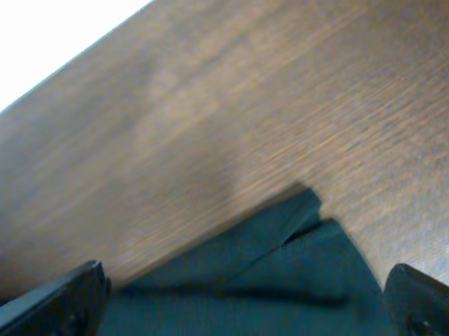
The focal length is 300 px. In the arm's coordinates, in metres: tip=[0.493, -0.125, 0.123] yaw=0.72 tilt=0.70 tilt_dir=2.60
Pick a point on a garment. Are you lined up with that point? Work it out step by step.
Garment: pixel (277, 279)
Where the gripper would land if lowered straight down: (292, 256)
Gap right in the image ≈ -0.011 m
Gap up in the image ≈ -0.017 m
Image right, in the arm's axes = (cos(yaw), sin(yaw)) = (cos(0.72), sin(0.72)) = (0.752, 0.659)
Image up, in the arm's axes = (-sin(yaw), cos(yaw)) = (-0.659, 0.752)
Move = gap right × image right + gap up × image up = -0.011 × (0.752, 0.659) + (-0.017) × (-0.659, 0.752) = (0.003, -0.020) m
Target = tip + move = (0.493, -0.125) + (0.003, -0.020) = (0.496, -0.145) m
Length of the move = √(0.003² + (-0.020)²) = 0.02022 m
Lined up (within 0.02 m)? 0.02022 ≥ 0.02, so no
